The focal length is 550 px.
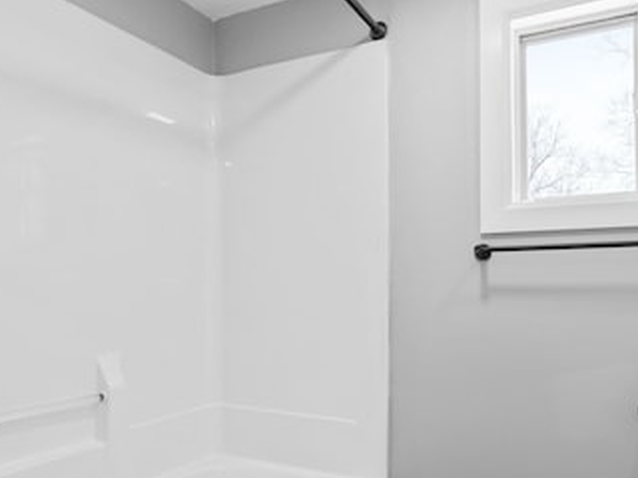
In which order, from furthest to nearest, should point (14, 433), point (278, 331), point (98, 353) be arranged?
point (278, 331) > point (98, 353) > point (14, 433)

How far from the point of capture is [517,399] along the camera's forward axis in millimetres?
1784

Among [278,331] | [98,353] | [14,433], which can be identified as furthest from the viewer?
[278,331]

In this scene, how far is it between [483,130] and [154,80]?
1.26 m

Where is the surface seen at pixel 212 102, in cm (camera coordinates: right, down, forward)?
(-46, -59, 248)

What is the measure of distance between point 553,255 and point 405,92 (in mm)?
801

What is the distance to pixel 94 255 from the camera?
1.90 metres

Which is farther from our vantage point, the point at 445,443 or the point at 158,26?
the point at 158,26

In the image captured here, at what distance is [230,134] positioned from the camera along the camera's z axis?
2.44 m

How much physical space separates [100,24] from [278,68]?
0.68 meters

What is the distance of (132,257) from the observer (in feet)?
6.70

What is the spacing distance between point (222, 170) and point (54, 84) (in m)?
0.78

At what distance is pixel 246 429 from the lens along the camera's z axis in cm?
227

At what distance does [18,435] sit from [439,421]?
4.41 feet

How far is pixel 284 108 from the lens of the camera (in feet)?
7.58

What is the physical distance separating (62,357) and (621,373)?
175 centimetres

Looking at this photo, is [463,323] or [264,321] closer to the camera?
[463,323]

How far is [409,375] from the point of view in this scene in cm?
197

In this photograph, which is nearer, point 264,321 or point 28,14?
point 28,14

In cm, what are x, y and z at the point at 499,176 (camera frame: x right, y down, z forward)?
(62, -21, 187)

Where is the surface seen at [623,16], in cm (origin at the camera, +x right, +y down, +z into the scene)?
(100, -72, 183)

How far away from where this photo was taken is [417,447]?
1.94m

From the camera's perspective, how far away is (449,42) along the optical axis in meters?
2.01
